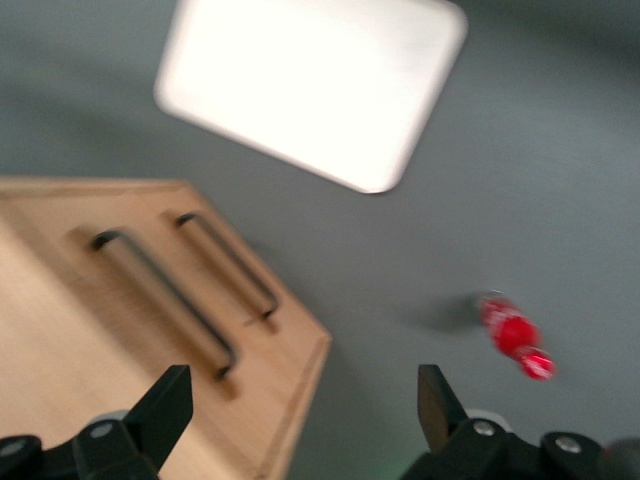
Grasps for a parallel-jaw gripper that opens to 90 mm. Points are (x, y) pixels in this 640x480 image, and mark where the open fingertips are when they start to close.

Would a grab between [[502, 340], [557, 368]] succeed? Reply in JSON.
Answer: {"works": true}

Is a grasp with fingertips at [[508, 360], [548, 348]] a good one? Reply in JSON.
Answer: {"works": true}

